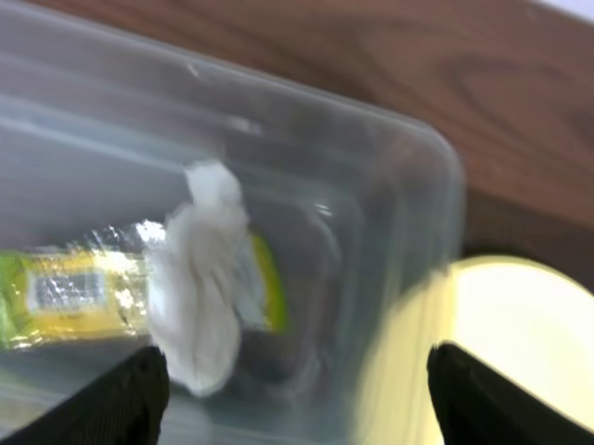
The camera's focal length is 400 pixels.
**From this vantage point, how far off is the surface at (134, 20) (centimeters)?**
25.8 cm

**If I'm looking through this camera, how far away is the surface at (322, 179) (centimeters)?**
25.2 cm

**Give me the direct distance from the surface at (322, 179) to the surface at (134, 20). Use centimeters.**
16.0 cm

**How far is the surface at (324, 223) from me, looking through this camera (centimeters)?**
24.4 cm

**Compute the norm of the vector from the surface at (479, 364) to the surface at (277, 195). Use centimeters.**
17.7 cm

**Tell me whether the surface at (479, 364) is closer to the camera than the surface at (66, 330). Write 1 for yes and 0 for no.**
1

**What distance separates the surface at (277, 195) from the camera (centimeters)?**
24.4 cm

